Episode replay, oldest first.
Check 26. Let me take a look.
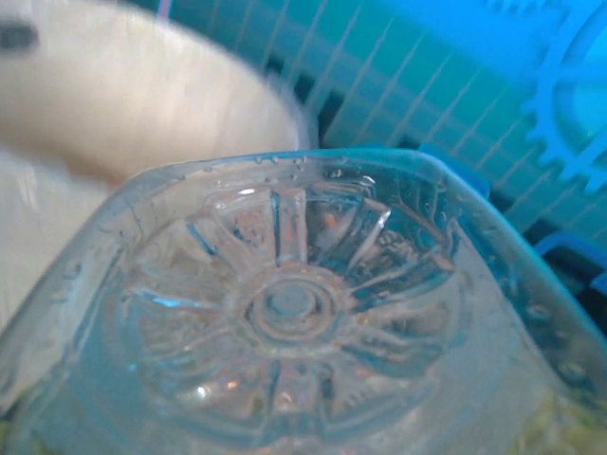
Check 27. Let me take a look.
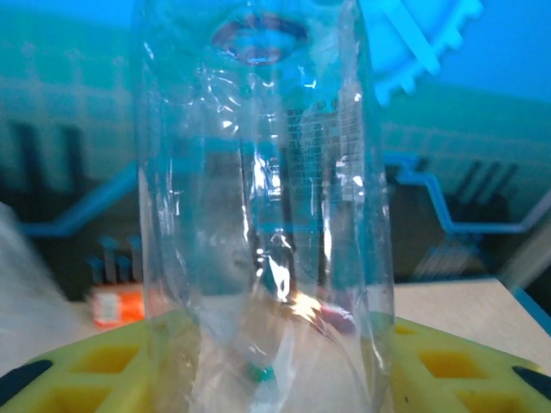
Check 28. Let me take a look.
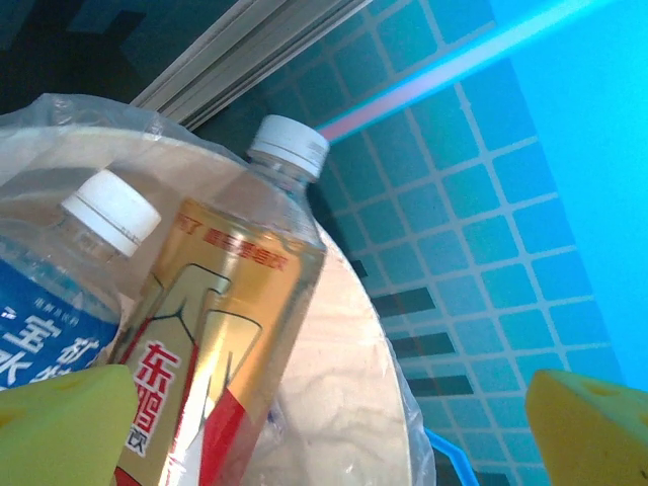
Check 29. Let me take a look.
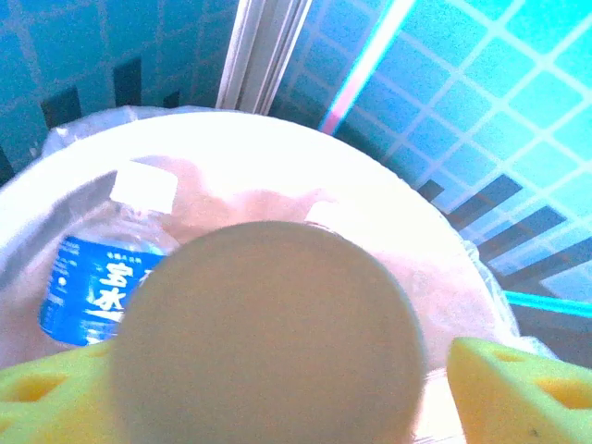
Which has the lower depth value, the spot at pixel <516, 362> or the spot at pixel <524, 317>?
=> the spot at pixel <516, 362>
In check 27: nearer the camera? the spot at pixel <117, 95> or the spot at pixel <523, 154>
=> the spot at pixel <117, 95>
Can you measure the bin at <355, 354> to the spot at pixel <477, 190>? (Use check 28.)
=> about 5.3 in
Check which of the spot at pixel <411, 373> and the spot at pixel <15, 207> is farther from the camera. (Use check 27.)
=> the spot at pixel <15, 207>
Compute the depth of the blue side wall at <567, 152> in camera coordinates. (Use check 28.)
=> about 9.1 in
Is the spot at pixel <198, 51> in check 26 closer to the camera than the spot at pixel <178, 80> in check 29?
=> no
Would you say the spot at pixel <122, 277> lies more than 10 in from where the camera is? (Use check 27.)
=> yes
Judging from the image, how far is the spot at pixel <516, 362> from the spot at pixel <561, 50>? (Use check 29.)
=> about 9.0 in
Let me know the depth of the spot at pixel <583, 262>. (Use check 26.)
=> about 20.0 in
